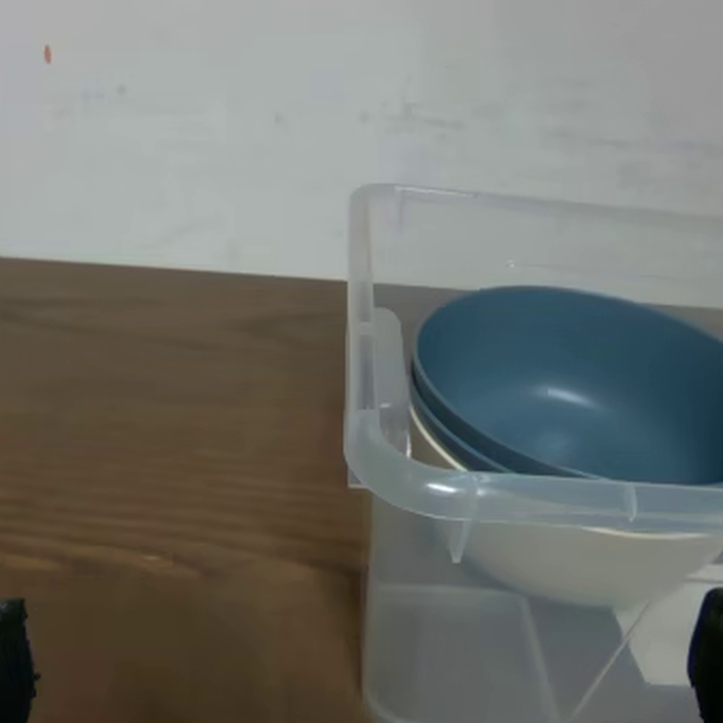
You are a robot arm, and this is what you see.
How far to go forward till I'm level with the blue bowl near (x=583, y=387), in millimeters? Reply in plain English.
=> The axial distance from the jaws to the blue bowl near (x=583, y=387) is 266 mm.
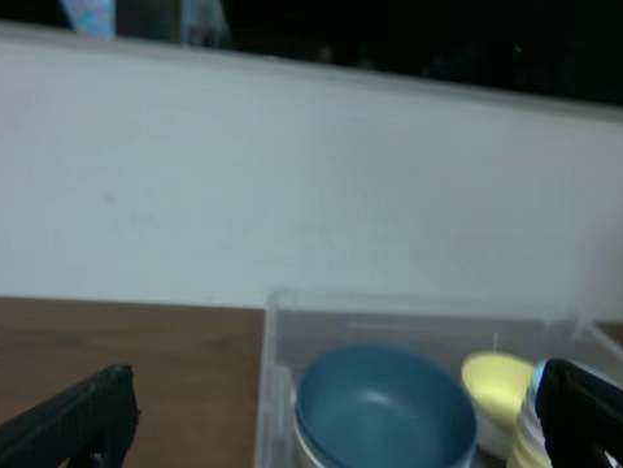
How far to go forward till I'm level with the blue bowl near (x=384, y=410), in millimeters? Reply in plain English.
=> The axial distance from the jaws to the blue bowl near (x=384, y=410) is 248 mm.
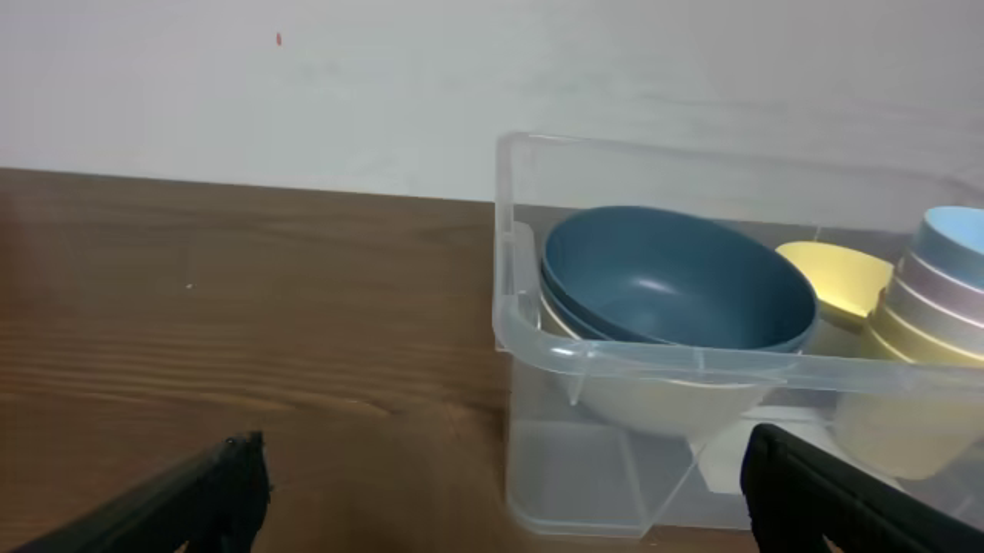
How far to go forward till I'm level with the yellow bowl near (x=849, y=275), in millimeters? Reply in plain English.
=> The axial distance from the jaws to the yellow bowl near (x=849, y=275) is 295 mm.
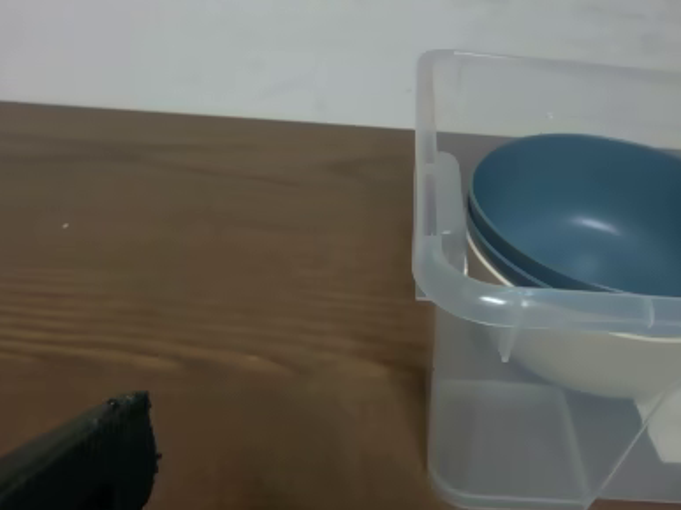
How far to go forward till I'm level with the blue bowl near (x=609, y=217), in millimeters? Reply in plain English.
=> The axial distance from the jaws to the blue bowl near (x=609, y=217) is 266 mm.
